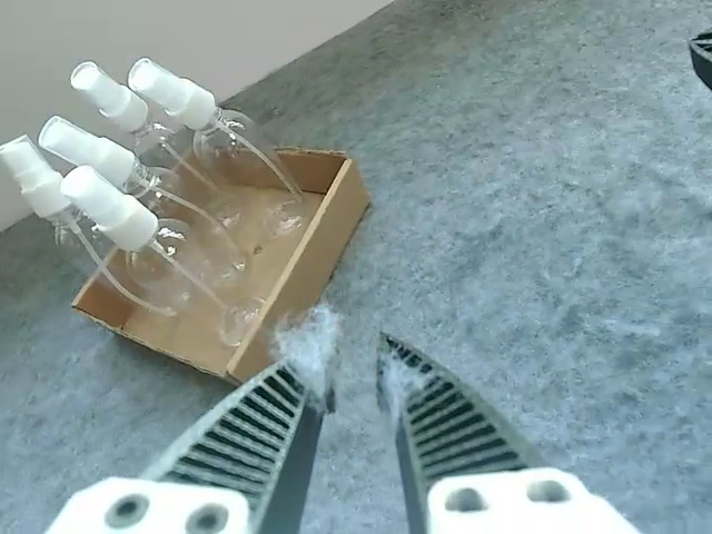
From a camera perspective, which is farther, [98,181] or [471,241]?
[471,241]

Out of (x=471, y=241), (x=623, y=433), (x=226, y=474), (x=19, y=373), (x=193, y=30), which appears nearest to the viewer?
(x=226, y=474)

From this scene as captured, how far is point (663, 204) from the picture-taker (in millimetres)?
262

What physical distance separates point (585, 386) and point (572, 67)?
0.705ft

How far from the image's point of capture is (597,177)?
11.18 inches

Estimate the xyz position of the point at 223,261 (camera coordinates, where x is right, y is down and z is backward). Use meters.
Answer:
(-0.094, -0.003, -0.360)

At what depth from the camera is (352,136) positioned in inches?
14.97

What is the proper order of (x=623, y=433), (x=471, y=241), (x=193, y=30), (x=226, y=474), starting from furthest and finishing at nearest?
(x=193, y=30)
(x=471, y=241)
(x=623, y=433)
(x=226, y=474)

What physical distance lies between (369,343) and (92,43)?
1.160 ft

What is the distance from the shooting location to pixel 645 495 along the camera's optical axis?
20.2cm

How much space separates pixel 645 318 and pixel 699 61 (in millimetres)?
119

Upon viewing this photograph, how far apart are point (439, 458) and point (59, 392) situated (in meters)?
0.352

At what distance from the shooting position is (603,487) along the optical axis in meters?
0.209

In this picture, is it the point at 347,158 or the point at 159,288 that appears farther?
the point at 159,288

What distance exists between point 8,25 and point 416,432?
18.48 inches

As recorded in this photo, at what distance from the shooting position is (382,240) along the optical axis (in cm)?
31.9

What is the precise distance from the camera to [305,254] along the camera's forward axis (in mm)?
291

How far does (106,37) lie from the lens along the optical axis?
424mm

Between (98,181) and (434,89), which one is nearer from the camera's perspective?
(98,181)

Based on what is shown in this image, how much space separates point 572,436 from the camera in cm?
22.3

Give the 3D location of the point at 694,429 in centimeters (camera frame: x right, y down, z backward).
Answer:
(14.0, 6.8, -20.7)

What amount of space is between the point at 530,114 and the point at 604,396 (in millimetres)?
186

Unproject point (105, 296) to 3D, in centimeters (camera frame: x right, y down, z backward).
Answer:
(-17.1, 2.1, -34.5)
